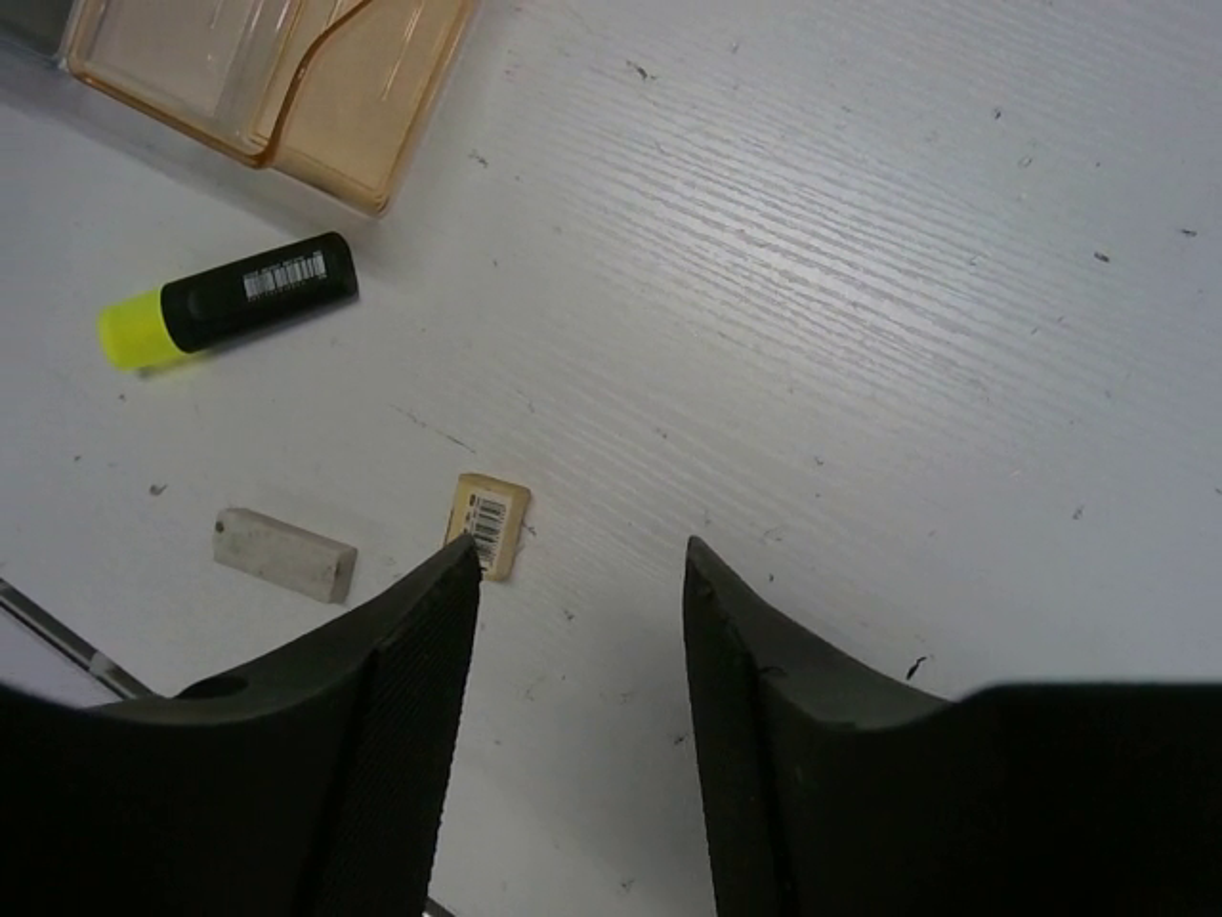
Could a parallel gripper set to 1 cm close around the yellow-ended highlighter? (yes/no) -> no
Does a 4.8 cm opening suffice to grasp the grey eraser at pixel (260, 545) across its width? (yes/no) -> yes
